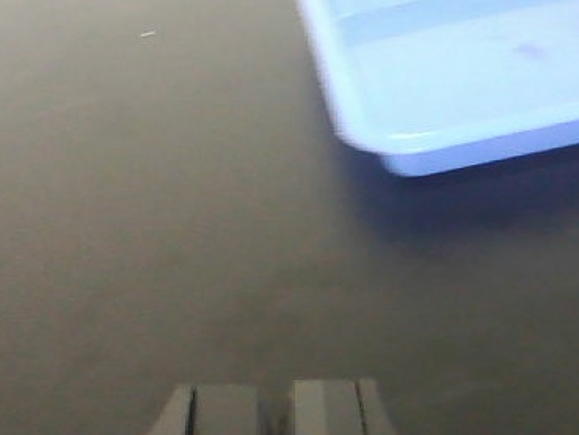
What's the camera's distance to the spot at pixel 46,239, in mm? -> About 397 mm.
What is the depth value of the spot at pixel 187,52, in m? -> About 0.555 m.
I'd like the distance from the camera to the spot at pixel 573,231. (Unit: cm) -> About 32.9 cm.
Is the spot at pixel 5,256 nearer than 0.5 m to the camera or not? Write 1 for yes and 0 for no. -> 1
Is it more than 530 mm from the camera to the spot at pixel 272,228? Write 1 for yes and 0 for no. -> 0
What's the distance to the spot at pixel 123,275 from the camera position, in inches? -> About 14.2 in.
